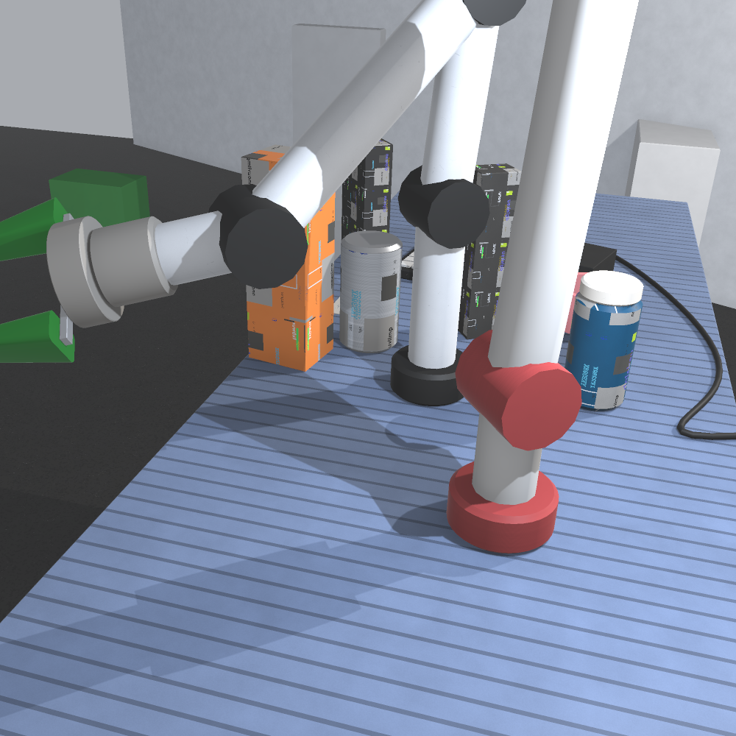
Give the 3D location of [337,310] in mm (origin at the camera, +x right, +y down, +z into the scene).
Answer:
(-37, -70, 1022)

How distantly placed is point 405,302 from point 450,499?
449 millimetres

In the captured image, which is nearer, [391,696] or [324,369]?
[391,696]

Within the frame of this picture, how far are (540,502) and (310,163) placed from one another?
0.31 metres

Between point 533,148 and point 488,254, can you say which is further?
point 488,254

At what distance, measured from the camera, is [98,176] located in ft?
13.00

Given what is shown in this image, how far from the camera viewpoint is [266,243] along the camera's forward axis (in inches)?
23.60

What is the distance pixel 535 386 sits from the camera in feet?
1.85

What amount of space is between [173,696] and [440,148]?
48.3 centimetres

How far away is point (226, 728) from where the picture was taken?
0.48 m

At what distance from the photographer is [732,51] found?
124.38 inches

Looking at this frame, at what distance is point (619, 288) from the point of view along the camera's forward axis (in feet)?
2.52

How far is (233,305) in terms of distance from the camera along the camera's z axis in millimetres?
3348

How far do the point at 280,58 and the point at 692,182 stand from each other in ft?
8.33

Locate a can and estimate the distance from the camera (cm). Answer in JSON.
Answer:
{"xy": [369, 291], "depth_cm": 88.4}

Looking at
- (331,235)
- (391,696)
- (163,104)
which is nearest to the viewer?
(391,696)

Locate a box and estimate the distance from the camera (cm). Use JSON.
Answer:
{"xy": [488, 250], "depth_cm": 91.7}

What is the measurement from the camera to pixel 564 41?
19.23 inches

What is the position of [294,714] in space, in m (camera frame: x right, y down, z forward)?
(-0.043, 0.205, 0.493)
